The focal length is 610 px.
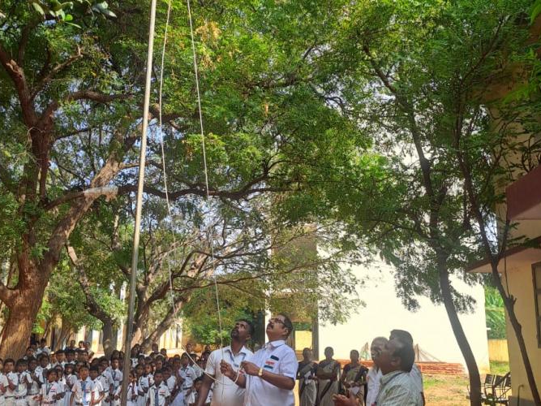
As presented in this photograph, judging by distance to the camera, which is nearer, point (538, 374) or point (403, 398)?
point (403, 398)

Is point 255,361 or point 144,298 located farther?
point 144,298

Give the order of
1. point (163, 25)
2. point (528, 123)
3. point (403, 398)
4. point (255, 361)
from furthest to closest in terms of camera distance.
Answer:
point (163, 25) > point (528, 123) > point (255, 361) > point (403, 398)

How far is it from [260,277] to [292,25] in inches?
356

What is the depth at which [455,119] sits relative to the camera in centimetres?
764

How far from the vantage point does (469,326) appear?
1064 inches

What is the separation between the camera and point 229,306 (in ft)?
75.2

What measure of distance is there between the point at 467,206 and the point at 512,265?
208cm

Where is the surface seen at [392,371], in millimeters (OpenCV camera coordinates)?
(703, 966, 3476)

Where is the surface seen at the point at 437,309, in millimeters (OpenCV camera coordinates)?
(7373, 4707, 26714)

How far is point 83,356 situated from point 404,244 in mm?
7152

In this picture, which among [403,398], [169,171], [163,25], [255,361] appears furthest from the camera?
[169,171]

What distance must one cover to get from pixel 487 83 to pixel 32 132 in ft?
25.5

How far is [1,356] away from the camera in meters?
10.5

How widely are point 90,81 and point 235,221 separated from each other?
5796 mm

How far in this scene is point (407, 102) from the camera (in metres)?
9.25

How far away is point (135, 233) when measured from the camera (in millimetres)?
4598

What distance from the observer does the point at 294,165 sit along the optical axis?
12.0 metres

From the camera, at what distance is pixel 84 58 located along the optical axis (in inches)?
442

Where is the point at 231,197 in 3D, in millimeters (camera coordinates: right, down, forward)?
(-819, -111, 12743)

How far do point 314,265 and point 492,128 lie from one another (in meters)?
8.75

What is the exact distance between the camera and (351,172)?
37.0 feet
